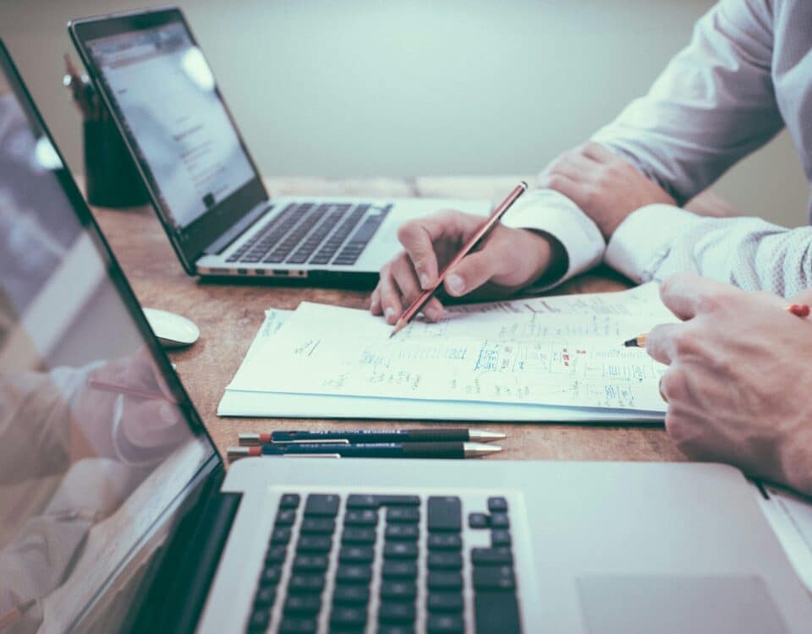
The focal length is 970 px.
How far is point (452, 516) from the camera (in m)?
0.429
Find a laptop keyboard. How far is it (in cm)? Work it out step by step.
Position in the image: (312, 234)
Edge pixels: (226, 259), (390, 210)
Apparent size = √((390 − 226)² + (259 − 210)²) = 171 px
Real size ≈ 13.4 cm
Depth = focal length × real size ÷ apparent size = 970 × 13.4 ÷ 171 = 76.0 cm
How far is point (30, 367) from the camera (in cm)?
39.9
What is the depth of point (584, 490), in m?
0.453
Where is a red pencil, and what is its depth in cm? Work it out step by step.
Position in the image: (458, 257)
Edge pixels: (389, 336), (524, 183)
Apparent size = √((524 − 389)² + (336 − 183)²) = 204 px
Real size ≈ 13.4 cm
Depth = focal length × real size ÷ apparent size = 970 × 13.4 ÷ 204 = 63.7 cm
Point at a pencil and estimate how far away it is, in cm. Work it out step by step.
Position in the image: (791, 308)
Edge pixels: (623, 344), (808, 307)
Apparent size = √((808 − 623)² + (344 − 307)²) = 189 px
Real size ≈ 9.8 cm
Depth = focal length × real size ÷ apparent size = 970 × 9.8 ÷ 189 = 50.3 cm
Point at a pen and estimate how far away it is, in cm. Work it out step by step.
Position in the image: (371, 450)
Edge pixels: (227, 452), (501, 450)
Apparent size = √((501 − 227)² + (452 − 450)²) = 274 px
Real size ≈ 13.9 cm
Depth = focal length × real size ÷ apparent size = 970 × 13.9 ÷ 274 = 49.2 cm
